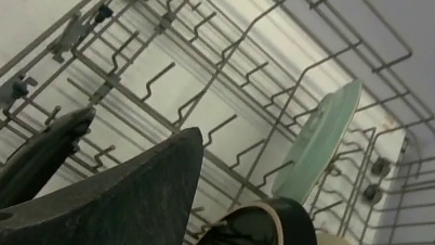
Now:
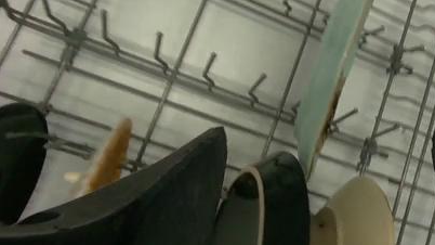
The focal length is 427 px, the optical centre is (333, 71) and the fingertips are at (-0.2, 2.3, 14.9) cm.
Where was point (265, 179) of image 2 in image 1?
[279, 212]
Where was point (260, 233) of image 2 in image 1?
out of view
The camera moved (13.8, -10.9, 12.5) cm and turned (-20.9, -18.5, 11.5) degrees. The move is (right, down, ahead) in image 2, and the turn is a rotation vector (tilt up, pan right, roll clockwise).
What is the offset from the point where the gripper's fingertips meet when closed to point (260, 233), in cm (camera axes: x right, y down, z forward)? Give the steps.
In image 1: out of view, so can't triangulate
Estimated depth ≈ 26.0 cm
Right of the camera = (x − centre x) × depth / focal length = (260 − 333) × 26.0 / 427 = -4.4 cm
Down from the camera = (y − centre y) × depth / focal length = (233 − 71) × 26.0 / 427 = 9.9 cm
From the fingertips = (right, down, depth) − fingertips = (-4.4, 9.9, 26.0) − (-0.2, 2.3, 14.9) = (-4.2, 7.6, 11.1) cm
Between the fingers? no
